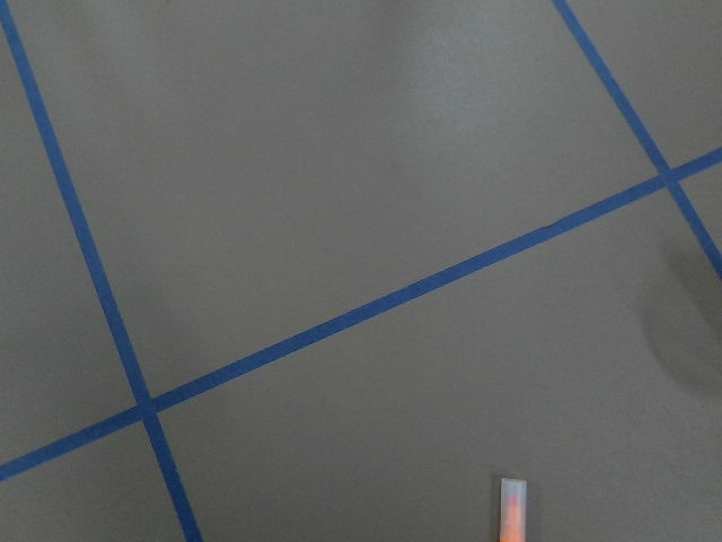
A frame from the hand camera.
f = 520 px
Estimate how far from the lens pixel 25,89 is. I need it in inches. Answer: 15.5 inches
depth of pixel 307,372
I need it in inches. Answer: 14.0 inches
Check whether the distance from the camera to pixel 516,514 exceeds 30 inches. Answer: no
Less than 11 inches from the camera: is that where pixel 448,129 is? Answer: no
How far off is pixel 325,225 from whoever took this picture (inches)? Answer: 14.8 inches
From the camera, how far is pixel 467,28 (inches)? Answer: 15.9 inches
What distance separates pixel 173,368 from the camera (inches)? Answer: 14.0 inches
